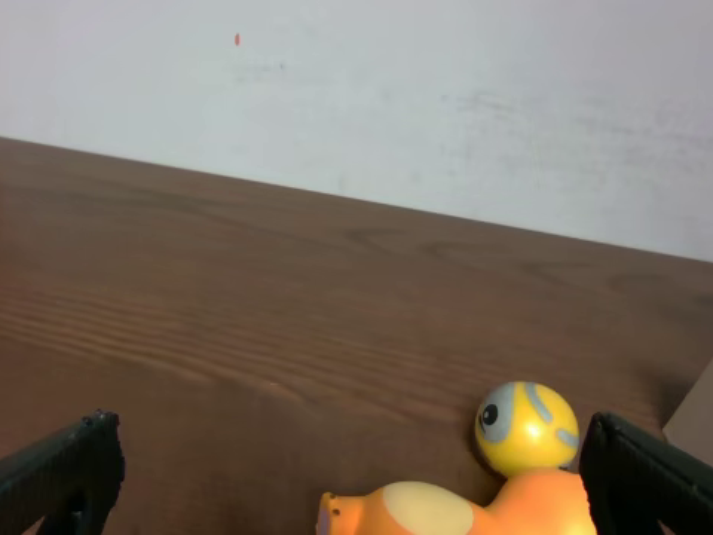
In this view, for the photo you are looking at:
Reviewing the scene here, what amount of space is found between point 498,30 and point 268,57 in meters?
0.253

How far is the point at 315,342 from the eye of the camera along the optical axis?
0.376 meters

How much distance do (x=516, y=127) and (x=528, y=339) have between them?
0.263 metres

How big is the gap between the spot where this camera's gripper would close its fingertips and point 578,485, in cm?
17.6

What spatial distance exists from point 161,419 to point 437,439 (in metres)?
0.175

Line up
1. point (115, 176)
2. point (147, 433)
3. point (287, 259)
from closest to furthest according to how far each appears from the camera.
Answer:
1. point (147, 433)
2. point (287, 259)
3. point (115, 176)

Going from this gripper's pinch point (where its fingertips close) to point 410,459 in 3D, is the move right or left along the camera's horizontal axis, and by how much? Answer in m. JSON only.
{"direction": "right", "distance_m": 0.036}

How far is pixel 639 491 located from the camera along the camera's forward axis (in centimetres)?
8.0

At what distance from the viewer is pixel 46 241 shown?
1.460ft

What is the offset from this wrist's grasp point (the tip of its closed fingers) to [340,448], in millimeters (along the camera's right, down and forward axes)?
(-7, 77, 202)

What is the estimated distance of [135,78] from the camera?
580 mm

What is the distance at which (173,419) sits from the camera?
0.296 metres

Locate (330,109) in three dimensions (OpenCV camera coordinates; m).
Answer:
(-0.031, -0.186, 0.569)

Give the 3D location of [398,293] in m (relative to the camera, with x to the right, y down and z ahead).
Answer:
(0.039, 0.024, 0.453)

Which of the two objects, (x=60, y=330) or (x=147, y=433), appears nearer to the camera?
(x=147, y=433)

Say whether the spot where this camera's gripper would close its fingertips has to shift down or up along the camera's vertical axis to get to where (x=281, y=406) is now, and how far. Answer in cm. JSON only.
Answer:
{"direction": "down", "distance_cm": 5.8}

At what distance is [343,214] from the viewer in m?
0.579

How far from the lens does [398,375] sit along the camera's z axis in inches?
14.12

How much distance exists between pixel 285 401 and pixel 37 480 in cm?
25.8

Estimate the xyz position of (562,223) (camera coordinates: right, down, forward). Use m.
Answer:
(0.257, -0.055, 0.607)

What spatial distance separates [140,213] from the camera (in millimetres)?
515

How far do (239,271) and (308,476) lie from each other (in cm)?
22.1

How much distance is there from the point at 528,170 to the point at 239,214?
0.342 meters

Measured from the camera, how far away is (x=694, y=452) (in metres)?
0.297

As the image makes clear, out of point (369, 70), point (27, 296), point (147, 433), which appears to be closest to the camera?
point (147, 433)

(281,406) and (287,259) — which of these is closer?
(281,406)
